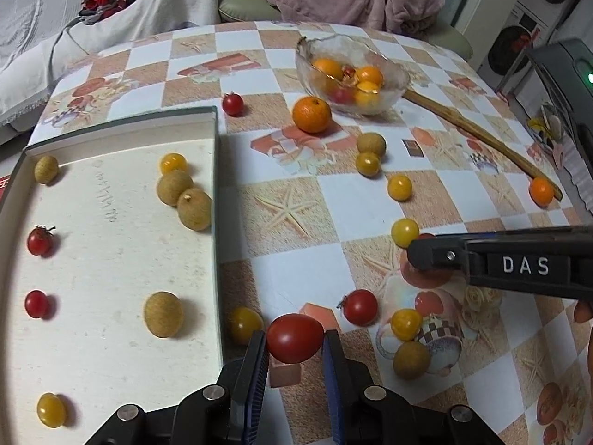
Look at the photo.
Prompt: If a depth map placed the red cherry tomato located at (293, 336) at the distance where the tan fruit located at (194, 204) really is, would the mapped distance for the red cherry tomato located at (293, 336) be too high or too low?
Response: too high

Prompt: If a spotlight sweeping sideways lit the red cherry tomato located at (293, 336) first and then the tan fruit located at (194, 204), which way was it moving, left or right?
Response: left

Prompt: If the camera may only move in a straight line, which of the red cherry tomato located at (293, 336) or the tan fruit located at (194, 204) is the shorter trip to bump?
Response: the red cherry tomato

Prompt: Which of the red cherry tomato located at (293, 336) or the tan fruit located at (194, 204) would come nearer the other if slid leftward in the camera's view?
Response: the red cherry tomato

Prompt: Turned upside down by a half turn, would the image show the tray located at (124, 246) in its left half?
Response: no

